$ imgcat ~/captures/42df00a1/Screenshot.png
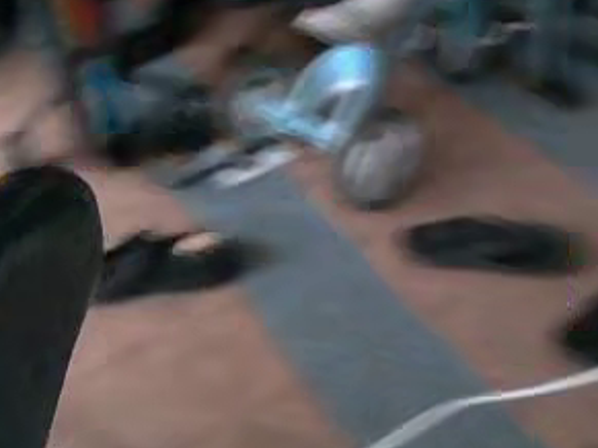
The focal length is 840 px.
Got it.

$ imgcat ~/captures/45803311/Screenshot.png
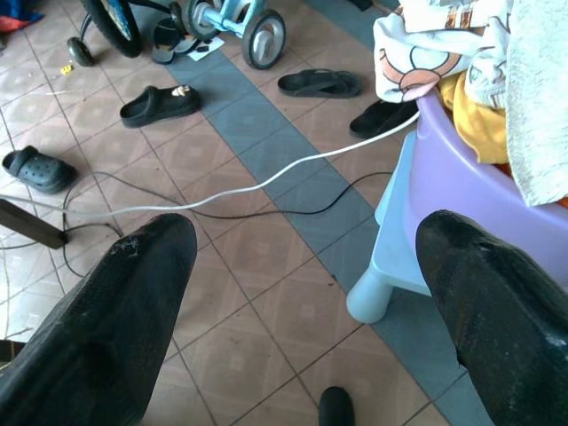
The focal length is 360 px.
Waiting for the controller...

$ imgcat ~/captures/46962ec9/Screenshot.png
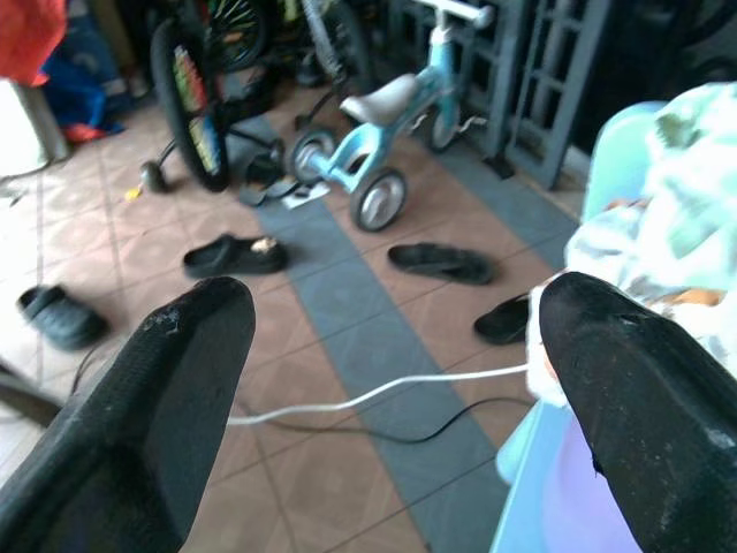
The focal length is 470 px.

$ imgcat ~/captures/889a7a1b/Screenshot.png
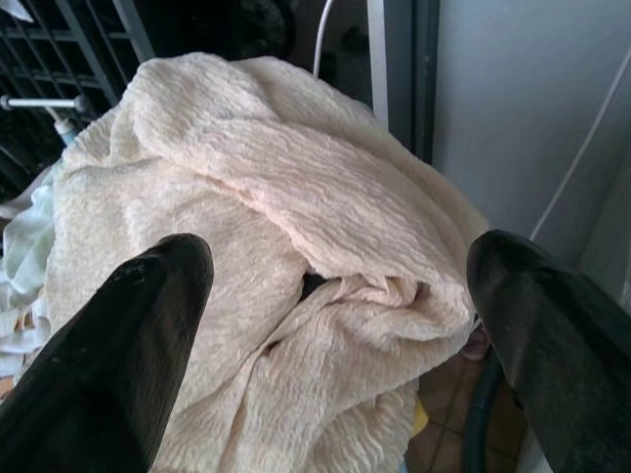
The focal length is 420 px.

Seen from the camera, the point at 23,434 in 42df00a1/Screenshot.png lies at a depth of 8.0 cm.
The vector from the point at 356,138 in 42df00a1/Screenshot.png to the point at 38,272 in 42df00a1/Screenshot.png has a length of 113.8 cm.
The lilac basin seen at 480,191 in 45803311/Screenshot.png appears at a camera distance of 25.8 cm.
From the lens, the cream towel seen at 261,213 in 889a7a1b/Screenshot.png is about 21.0 cm away.
